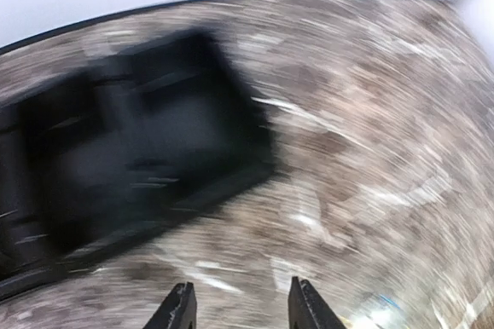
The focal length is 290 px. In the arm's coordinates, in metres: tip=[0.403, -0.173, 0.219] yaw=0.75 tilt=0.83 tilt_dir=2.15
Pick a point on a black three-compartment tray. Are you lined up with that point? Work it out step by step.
Black three-compartment tray: pixel (136, 162)
Going straight down, the gripper lands at: (206, 270)
Offset right in the picture ≈ -0.064 m
Offset up in the picture ≈ 0.087 m
Picture right, in the arm's axes = (cos(yaw), sin(yaw)) = (cos(0.75), sin(0.75)) = (0.732, 0.682)
Picture up, in the arm's axes = (-sin(yaw), cos(yaw)) = (-0.682, 0.732)
Move = offset right × picture right + offset up × picture up = -0.064 × (0.732, 0.682) + 0.087 × (-0.682, 0.732) = (-0.106, 0.020) m
New position = tip + move = (0.403, -0.173) + (-0.106, 0.020) = (0.297, -0.153) m
Length of the move = √((-0.106)² + 0.020²) = 0.108 m
Lined up (within 0.02 m)? 0.108 ≥ 0.02, so no
